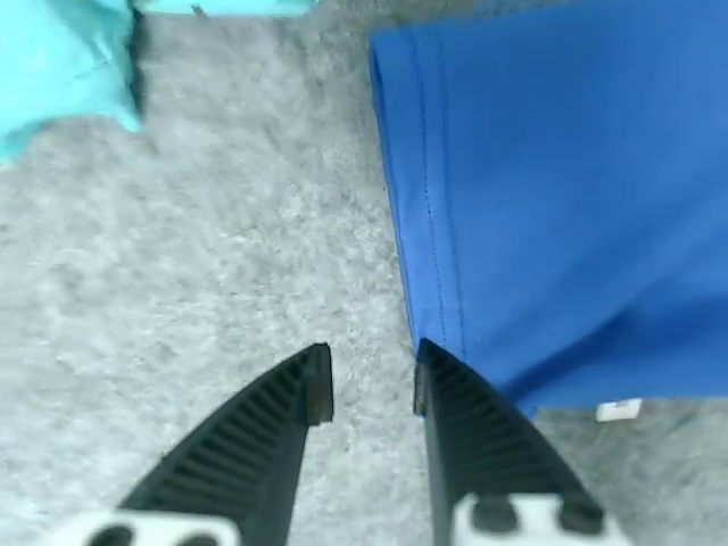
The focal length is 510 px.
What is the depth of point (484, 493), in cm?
8.1
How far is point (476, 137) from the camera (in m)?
0.16
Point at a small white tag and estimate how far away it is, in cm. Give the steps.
Location: (619, 410)
Edges: (596, 413), (641, 408)
Size in pixels = √((641 − 596)² + (413 − 408)²) = 45 px
Actual size ≈ 1.7 cm
Depth = focal length × actual size / size in pixels = 510 × 1.7 / 45 = 19.3 cm
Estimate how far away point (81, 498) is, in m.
0.22
